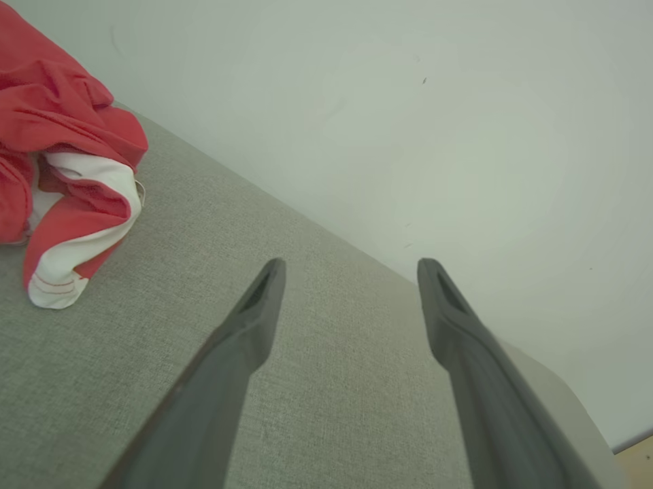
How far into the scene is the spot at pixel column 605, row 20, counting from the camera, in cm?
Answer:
46.1 centimetres
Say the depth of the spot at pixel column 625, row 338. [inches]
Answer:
31.2 inches
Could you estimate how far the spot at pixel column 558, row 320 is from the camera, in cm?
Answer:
75.4 centimetres
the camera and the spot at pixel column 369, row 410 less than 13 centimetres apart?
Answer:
no
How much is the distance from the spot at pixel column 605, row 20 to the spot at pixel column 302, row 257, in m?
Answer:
0.577 metres
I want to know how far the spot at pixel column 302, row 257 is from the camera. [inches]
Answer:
14.4 inches
